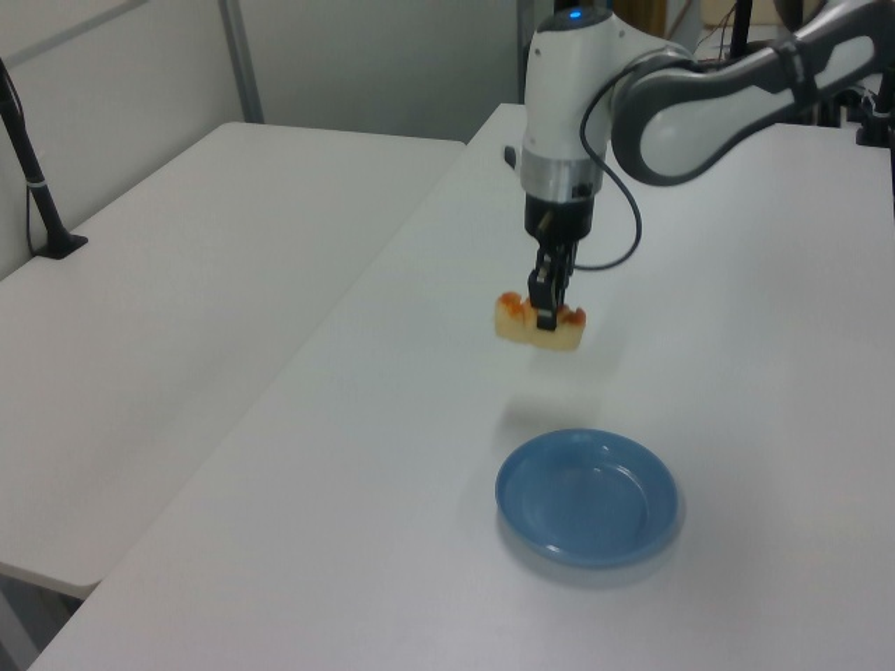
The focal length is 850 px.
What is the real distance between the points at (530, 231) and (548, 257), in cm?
3.5
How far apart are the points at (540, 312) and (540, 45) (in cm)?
30.8
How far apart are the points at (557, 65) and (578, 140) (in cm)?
7.9
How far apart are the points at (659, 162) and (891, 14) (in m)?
0.221
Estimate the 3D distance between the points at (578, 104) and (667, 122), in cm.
11.1
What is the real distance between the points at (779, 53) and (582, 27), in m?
0.176
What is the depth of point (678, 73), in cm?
76.7
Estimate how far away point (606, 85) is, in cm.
82.6
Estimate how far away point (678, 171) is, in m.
0.767
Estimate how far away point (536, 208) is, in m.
0.911
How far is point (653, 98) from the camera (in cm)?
74.5
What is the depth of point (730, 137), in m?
0.757
